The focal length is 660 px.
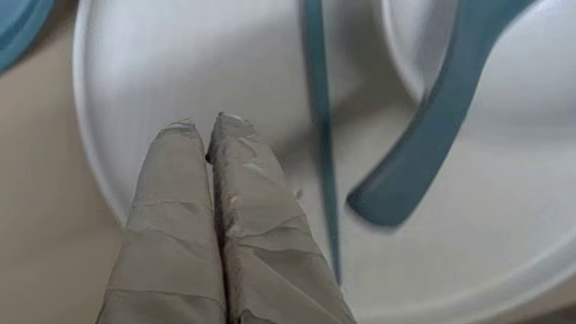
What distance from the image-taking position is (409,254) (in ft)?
1.017

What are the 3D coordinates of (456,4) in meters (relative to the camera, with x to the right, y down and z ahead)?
(0.053, -0.051, 0.230)

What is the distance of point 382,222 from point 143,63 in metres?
0.117

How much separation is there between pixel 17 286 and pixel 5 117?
86mm

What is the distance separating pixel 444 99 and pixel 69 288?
0.634ft

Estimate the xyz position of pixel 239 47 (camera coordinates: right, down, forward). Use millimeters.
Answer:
(-20, -46, 264)

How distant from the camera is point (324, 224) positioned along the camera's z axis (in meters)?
0.299

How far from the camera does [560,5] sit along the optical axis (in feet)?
0.826

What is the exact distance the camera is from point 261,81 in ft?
0.890

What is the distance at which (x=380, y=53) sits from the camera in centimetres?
27.5

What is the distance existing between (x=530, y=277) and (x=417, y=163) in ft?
0.466

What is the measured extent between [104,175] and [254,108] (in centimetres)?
6.8

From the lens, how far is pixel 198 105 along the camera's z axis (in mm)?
270

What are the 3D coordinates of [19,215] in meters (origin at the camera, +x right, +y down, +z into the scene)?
(-0.122, 0.025, 0.284)

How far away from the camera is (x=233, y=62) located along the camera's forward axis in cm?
26.6

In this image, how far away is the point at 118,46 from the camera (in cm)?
25.3

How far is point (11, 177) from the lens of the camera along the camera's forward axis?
27.6 centimetres
